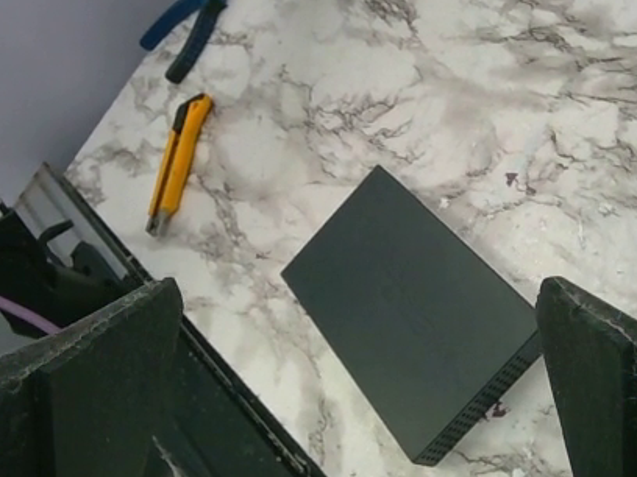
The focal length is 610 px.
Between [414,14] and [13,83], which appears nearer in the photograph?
[414,14]

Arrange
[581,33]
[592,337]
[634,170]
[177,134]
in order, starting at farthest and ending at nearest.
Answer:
[177,134]
[581,33]
[634,170]
[592,337]

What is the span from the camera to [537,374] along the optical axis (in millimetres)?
309

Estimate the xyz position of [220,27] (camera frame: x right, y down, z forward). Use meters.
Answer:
(-0.102, -0.223, 0.646)

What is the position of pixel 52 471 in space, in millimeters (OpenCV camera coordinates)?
(-40, 36, 99)

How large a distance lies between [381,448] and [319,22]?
14.53 inches

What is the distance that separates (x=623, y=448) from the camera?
94 mm

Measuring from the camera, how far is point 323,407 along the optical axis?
38.5 cm

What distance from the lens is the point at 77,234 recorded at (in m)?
0.652

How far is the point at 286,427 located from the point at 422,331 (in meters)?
0.121

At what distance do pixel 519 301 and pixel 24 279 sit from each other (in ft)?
1.195

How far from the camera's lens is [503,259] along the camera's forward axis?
1.131ft

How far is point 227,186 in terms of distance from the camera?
53.2cm

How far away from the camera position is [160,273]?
0.543m

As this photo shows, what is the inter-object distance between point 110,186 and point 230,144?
0.572 feet

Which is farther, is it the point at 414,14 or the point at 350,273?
the point at 414,14

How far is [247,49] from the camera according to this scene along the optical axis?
0.598m

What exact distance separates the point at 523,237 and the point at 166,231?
33.7 cm

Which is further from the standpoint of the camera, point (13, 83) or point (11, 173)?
point (11, 173)

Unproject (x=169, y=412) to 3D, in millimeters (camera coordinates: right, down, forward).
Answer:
(-109, 128, 470)

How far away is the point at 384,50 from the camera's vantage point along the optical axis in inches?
18.71

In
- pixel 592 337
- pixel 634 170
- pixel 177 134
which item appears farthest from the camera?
pixel 177 134

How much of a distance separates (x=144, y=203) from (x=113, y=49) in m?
0.257
